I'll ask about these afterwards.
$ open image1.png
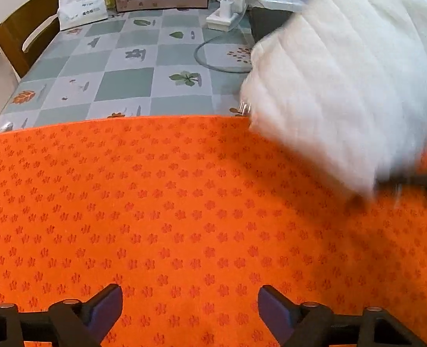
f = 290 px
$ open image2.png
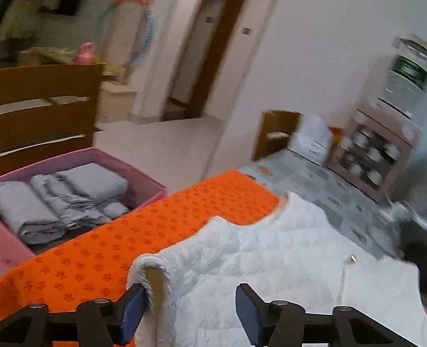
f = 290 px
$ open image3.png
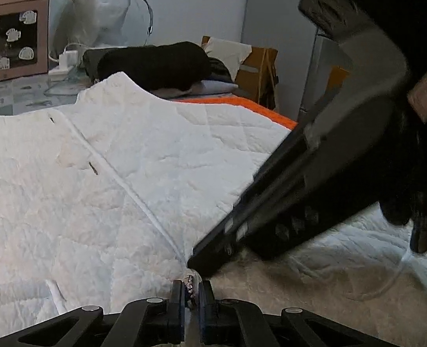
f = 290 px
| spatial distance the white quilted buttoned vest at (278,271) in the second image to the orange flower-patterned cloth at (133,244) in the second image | 211 millimetres |
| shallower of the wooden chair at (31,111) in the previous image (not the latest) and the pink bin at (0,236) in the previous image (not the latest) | the pink bin |
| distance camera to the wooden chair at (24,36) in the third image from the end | 584 millimetres |
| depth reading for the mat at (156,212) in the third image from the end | 319 millimetres |
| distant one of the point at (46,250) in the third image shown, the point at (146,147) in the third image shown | the point at (146,147) in the third image shown |
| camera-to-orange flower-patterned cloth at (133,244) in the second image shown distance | 377 millimetres |
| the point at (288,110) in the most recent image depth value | 1365 millimetres |
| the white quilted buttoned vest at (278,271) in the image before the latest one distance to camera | 404 millimetres |
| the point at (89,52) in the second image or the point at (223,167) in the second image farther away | the point at (89,52) in the second image |
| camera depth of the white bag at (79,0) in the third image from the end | 672 millimetres |
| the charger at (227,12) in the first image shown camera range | 635 millimetres |
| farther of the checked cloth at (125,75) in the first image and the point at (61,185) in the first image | the checked cloth at (125,75) in the first image |
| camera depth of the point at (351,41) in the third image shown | 126 millimetres |
